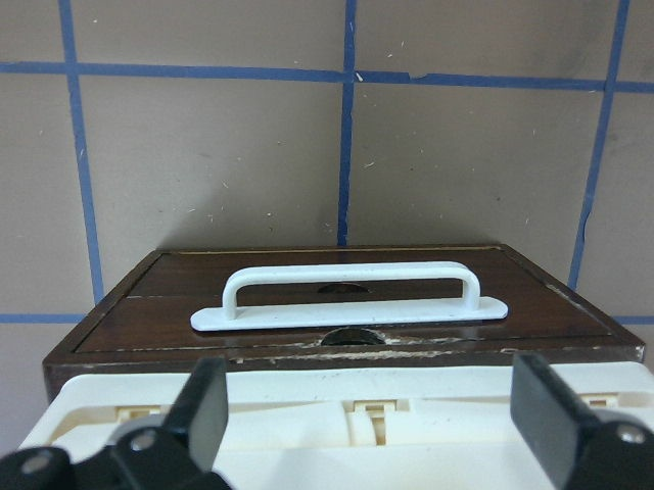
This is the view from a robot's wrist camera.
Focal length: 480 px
<question>Depth reading at the surface at (436,185)? Roughly is fine. Tell me briefly.</question>
<answer>The depth is 460 millimeters.</answer>
<question>Depth reading at the surface at (232,425)? Roughly is fine. Tell me briefly.</question>
<answer>The depth is 228 millimeters.</answer>
<question>Depth reading at the surface at (407,39)? Roughly is fine. Tell me briefly.</question>
<answer>The depth is 420 millimeters.</answer>
<question>Depth reading at the surface at (332,322)? Roughly is fine. Tell me briefly.</question>
<answer>The depth is 305 millimeters.</answer>
<question>Depth reading at the surface at (337,181)? Roughly is fine. Tell me briefly.</question>
<answer>The depth is 453 millimeters.</answer>
<question>Depth reading at the surface at (154,257)? Roughly is fine. Tell me briefly.</question>
<answer>The depth is 438 millimeters.</answer>
<question>What depth would a depth sensor at the camera report for the surface at (136,239)? Roughly is fine. Tell me briefly.</question>
<answer>The camera is 459 millimeters from the surface at (136,239).</answer>
